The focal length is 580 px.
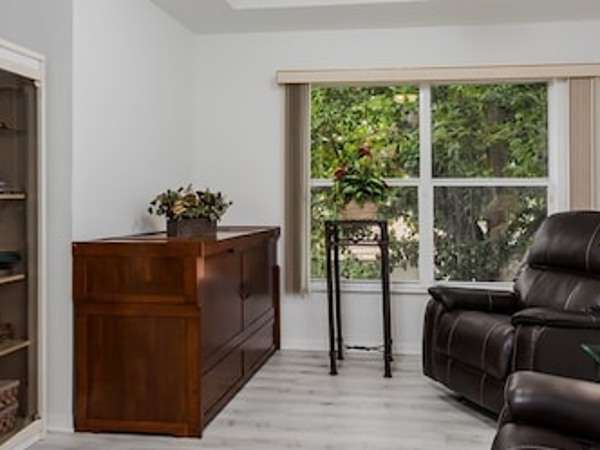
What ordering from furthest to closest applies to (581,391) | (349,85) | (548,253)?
(349,85)
(548,253)
(581,391)

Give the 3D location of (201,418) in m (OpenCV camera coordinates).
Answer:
(-0.46, 0.92, 2.79)

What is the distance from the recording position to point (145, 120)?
11.9ft

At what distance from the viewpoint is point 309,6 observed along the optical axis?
3.76 metres

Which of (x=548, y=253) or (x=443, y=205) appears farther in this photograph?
(x=443, y=205)

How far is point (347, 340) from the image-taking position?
14.2ft

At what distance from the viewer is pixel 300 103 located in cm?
425

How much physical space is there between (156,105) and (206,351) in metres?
1.71

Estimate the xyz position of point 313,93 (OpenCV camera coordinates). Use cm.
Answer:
(11, -101, 445)

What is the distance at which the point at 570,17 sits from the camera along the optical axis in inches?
152

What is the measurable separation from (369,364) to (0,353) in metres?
2.30

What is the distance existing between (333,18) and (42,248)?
2.41 m

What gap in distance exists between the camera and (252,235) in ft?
12.2

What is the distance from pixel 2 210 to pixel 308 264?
2.18 m

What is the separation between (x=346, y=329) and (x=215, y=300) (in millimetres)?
1550

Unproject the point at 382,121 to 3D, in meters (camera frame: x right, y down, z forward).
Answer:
(0.63, -0.78, 4.35)

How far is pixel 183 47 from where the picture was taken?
13.9ft

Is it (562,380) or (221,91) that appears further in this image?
(221,91)

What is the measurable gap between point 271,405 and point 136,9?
2429 millimetres

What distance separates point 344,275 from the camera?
14.4ft

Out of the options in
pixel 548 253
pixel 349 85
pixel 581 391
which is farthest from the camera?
pixel 349 85

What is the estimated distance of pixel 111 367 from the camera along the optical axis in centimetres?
286
